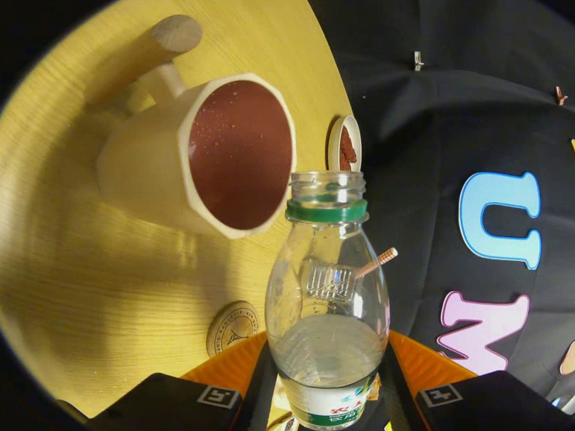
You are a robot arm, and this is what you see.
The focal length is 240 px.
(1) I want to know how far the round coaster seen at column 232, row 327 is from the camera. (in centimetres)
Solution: The camera is 26.5 cm from the round coaster seen at column 232, row 327.
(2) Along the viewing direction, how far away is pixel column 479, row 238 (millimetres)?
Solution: 498 mm from the camera.
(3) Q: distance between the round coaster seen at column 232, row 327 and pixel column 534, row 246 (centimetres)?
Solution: Somewhere around 77.3 cm.
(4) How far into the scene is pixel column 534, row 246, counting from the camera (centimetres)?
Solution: Roughly 41.5 cm.
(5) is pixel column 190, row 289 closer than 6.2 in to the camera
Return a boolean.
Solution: false
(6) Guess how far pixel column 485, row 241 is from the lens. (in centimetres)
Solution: The camera is 48.8 cm from pixel column 485, row 241.
